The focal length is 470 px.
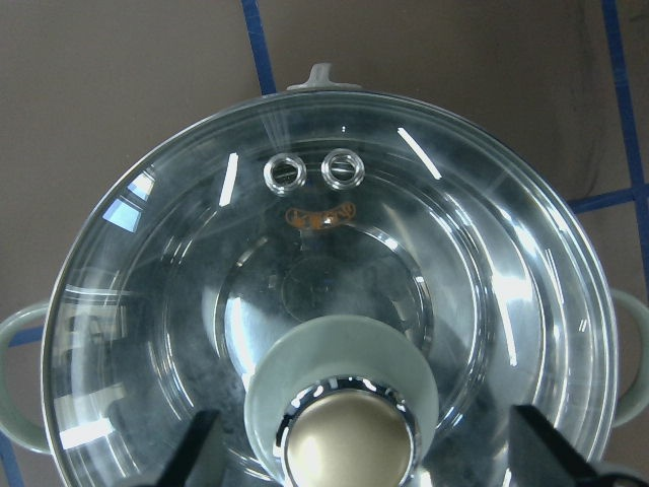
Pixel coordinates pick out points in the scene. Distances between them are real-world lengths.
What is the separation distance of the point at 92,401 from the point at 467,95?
287mm

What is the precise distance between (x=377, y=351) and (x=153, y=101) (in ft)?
0.79

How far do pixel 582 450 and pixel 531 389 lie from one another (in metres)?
0.03

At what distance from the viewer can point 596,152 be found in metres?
0.33

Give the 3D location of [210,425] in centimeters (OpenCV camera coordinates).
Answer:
(-3.4, 5.2, 13.1)

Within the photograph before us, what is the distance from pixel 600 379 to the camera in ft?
0.65

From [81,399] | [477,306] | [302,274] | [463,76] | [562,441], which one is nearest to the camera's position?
[562,441]

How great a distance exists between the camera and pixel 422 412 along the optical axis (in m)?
0.17

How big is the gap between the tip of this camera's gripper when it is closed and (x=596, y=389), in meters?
0.11

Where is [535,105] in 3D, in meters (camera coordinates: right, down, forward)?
(0.143, -0.094, 0.326)

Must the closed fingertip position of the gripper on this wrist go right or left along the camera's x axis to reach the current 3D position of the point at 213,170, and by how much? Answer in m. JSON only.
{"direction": "left", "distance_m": 0.062}

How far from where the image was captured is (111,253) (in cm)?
20.0

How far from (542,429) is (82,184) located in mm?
307

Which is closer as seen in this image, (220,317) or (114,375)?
(114,375)

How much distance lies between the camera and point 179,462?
11.3cm

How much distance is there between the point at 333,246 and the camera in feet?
0.89

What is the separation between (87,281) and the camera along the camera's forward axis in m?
0.20

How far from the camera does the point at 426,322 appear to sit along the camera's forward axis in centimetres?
26.9

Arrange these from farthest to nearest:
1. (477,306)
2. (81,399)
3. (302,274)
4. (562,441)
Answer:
1. (302,274)
2. (477,306)
3. (81,399)
4. (562,441)

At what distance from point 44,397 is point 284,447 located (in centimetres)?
11.3

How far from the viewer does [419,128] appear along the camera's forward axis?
0.20 metres

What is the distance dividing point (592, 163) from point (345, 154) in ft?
0.71

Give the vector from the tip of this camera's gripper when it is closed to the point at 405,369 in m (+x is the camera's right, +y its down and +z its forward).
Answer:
(0.015, -0.015, 0.005)

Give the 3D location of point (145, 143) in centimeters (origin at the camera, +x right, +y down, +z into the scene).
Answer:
(-12.5, -6.5, 31.5)

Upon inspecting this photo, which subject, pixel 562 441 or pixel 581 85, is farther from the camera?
pixel 581 85

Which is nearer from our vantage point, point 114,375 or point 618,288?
point 114,375

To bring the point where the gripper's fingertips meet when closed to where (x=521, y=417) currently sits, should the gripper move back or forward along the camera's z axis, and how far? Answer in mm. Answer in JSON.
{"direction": "back", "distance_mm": 25}
